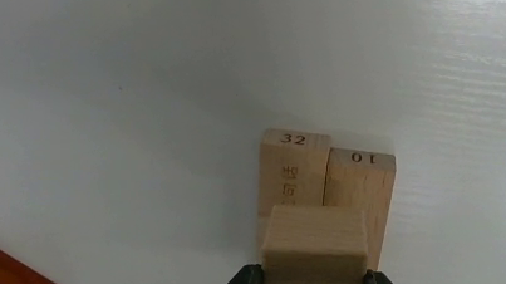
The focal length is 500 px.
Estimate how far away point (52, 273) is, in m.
0.23
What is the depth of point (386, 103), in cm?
17.6
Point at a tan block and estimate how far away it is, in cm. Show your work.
Pixel: (293, 158)
Edge pixels: (259, 187), (323, 194)
Size in the image = sqrt((323 - 259)**2 + (194 - 187)**2) = 64 px
Physical size ~ 2.4 cm
Distance from the camera = focal length * physical size / size in the image = 500 * 2.4 / 64 = 18.8 cm
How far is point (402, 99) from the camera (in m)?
0.17
